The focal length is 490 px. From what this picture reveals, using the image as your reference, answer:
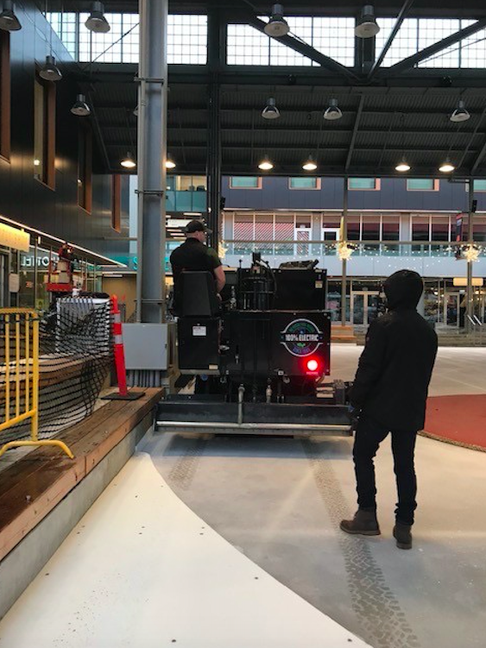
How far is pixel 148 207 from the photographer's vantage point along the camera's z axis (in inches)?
237

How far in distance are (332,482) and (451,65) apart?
44.8 ft

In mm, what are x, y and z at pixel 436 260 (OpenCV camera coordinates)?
(11393, -3764, 28734)

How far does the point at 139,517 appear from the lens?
10.2ft

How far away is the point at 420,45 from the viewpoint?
13211 mm

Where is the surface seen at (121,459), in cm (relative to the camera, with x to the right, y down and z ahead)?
(-101, 113, 405)

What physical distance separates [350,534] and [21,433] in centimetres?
301

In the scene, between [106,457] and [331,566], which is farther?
[106,457]

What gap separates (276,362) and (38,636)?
3154 mm

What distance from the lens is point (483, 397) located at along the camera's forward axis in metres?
7.69

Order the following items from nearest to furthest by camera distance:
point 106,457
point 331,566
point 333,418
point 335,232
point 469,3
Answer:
point 331,566
point 106,457
point 333,418
point 469,3
point 335,232

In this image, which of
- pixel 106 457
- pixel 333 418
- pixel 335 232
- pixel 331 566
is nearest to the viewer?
pixel 331 566

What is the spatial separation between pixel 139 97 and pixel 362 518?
5.42 meters

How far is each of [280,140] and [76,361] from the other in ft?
41.1

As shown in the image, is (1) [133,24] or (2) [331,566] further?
(1) [133,24]

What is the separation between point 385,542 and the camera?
9.39ft

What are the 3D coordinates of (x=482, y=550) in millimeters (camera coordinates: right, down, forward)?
(1377, 1298, 2799)

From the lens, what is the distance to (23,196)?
11711 mm

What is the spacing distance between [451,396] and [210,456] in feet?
15.8

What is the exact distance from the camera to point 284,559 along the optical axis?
2.64 metres

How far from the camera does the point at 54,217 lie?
13.9 metres

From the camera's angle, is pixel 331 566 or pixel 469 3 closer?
pixel 331 566

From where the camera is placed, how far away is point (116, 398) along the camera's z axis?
5082 mm
